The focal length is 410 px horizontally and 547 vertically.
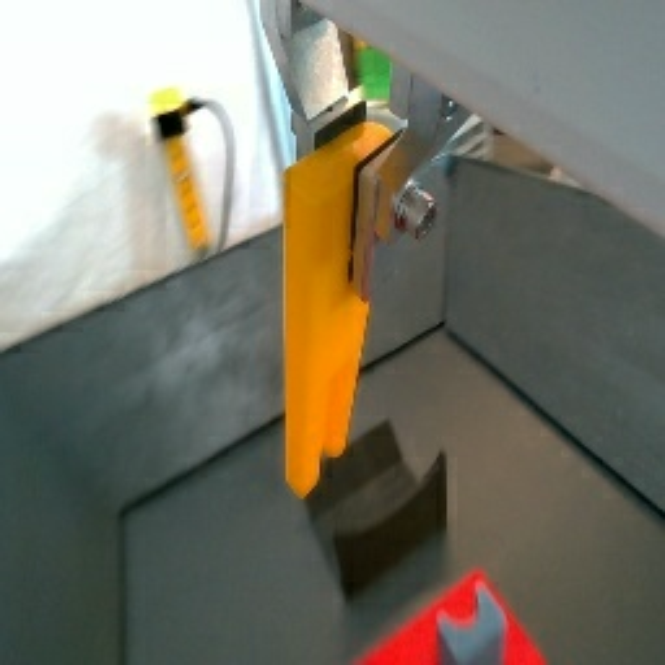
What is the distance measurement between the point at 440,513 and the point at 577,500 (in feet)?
0.462

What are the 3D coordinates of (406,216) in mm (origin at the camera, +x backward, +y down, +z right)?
(-110, -24, 22)

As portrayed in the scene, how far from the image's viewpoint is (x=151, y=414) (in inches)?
21.11

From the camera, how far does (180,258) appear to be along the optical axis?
0.683m

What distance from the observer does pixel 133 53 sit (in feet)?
1.874

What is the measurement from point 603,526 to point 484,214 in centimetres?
37.4

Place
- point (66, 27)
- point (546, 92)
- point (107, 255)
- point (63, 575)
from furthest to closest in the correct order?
point (107, 255) > point (66, 27) > point (63, 575) > point (546, 92)

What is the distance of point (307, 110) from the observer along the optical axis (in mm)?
118

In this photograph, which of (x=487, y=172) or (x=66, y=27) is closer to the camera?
(x=66, y=27)

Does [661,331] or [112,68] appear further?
[112,68]

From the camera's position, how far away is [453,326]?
24.68 inches

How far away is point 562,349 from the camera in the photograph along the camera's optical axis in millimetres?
489

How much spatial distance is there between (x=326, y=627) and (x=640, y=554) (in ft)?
0.947

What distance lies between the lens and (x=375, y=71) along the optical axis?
130.6 cm

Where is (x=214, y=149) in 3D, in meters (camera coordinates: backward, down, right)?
(-0.649, -0.224, -0.177)

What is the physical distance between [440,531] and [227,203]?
504 mm

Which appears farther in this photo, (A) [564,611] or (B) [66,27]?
(B) [66,27]

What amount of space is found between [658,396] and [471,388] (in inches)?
7.78

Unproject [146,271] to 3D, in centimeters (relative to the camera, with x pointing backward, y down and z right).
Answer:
(-67.0, -7.9, -29.4)

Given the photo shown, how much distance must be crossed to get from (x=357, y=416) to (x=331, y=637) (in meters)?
0.225

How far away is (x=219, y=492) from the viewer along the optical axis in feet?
1.663

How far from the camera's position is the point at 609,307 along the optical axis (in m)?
0.462

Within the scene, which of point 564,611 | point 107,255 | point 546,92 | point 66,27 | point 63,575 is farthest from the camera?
point 107,255
